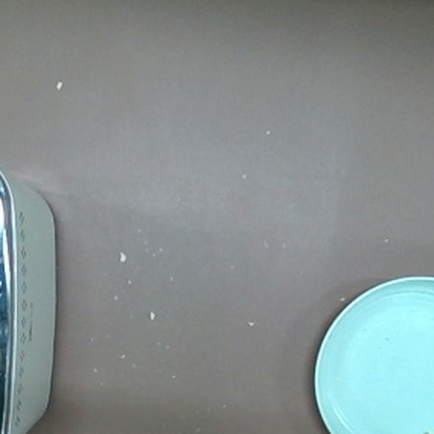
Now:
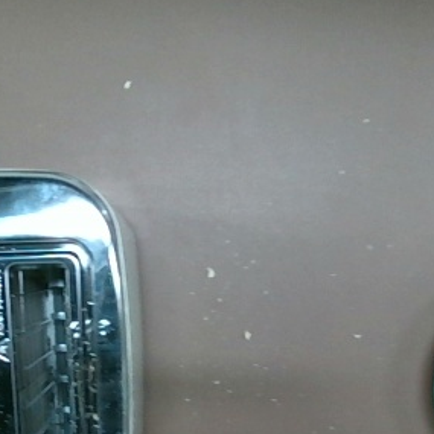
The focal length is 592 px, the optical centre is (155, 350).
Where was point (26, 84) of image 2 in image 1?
out of view
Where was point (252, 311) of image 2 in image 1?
[158, 294]
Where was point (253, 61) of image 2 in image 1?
[171, 73]
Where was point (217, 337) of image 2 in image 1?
[125, 315]
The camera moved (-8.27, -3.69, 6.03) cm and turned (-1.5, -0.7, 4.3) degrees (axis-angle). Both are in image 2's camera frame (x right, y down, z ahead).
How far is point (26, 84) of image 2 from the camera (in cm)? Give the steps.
Same point in image 1: out of view, so can't triangulate
Estimated depth ≈ 51.1 cm
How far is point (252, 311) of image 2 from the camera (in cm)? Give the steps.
Same point in image 1: (158, 294)
Lens distortion: small
With the camera's turn undone = (158, 294) rotated by (1.5, 0.7, -4.3) degrees = (160, 278)
Shift in x = 160 − 252 = -92 px
Pixels from centre = 160 − 155 = 5 px
Depth = (focal length × move right − pixels from centre × move ahead) / shift = (592 × (-8.27) − 5 × 6.03) / (-92) = (-4895.84 − 30.15) / (-92) = -4925.99 / (-92) = 53.5 cm
